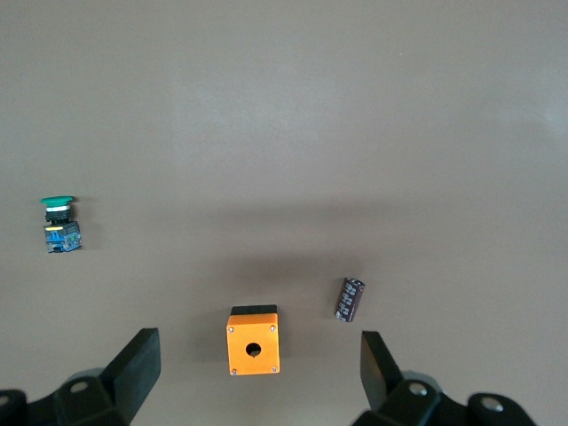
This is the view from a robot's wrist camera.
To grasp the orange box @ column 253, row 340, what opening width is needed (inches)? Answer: About 3 in.
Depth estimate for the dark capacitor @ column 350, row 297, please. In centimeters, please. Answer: About 52 cm.
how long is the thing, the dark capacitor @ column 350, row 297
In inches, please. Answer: About 3 in.
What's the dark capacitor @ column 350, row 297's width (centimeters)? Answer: About 3 cm.
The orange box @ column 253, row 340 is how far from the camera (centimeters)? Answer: About 49 cm.
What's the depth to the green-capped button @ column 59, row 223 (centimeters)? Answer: About 48 cm.
